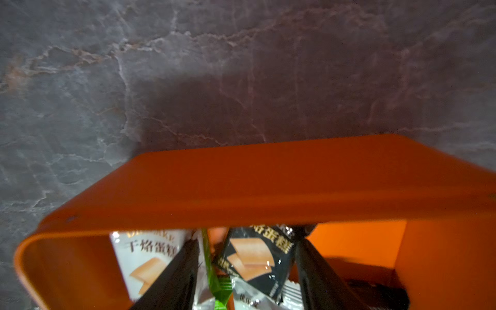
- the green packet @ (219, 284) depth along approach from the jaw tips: 0.01 metres
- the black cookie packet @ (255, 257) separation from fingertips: 0.02 metres
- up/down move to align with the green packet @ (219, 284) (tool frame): down: 0.05 metres
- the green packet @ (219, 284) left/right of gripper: left
